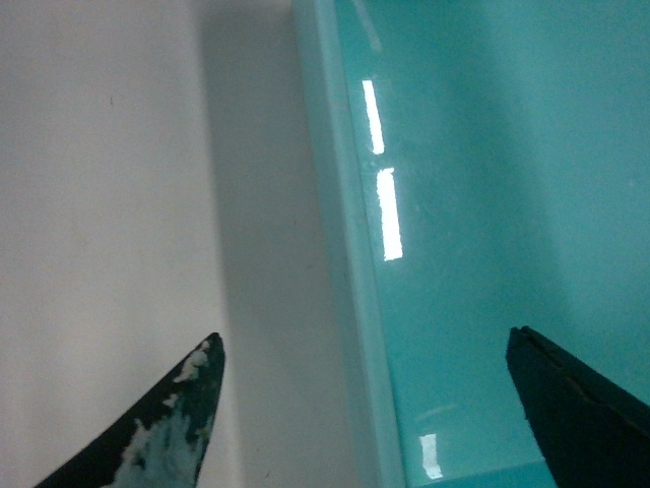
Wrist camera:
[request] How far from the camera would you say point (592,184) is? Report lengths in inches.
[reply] 7 inches.
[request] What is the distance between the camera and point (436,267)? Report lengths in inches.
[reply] 7 inches.
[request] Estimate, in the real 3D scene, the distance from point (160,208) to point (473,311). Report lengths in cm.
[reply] 13 centimeters.
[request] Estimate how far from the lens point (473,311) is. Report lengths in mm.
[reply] 165 millimeters.
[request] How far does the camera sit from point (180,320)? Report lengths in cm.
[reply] 15 centimeters.
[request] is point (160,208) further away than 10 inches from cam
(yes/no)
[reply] No.
